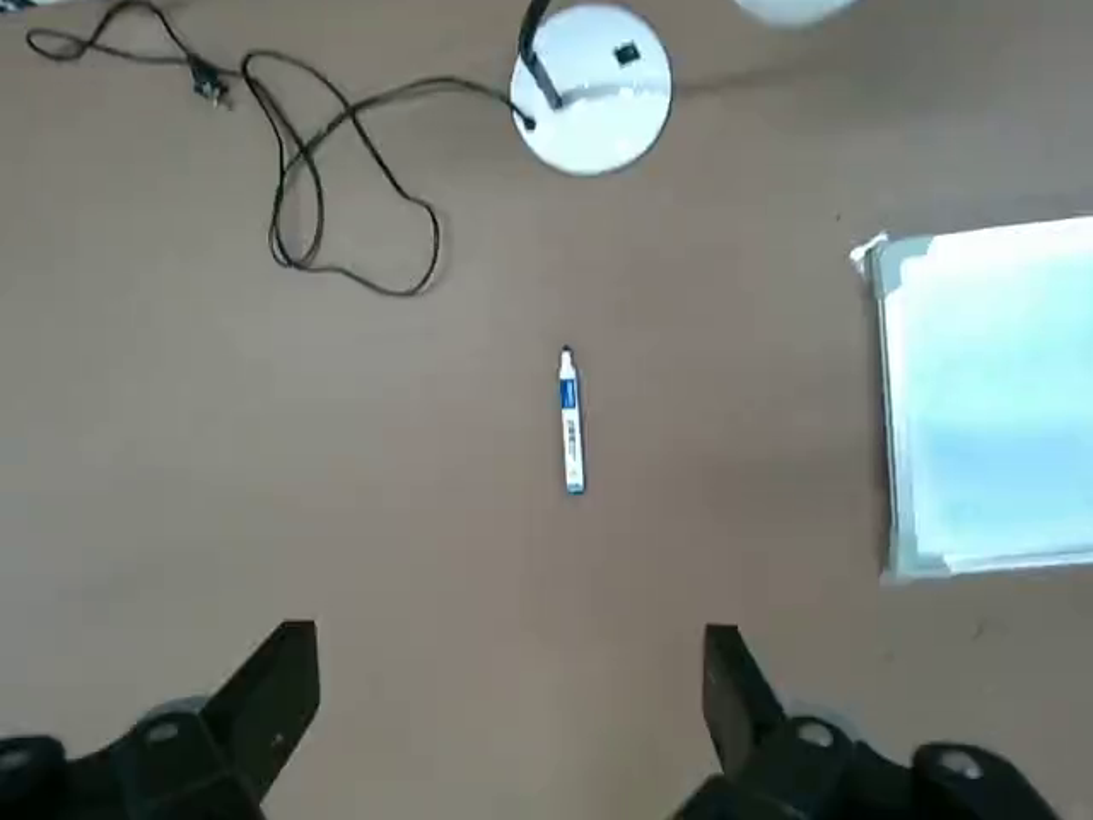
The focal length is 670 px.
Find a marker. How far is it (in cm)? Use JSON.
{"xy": [571, 424], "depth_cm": 60.8}
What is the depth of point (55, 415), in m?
0.669
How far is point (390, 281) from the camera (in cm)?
61.8
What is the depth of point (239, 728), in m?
0.108
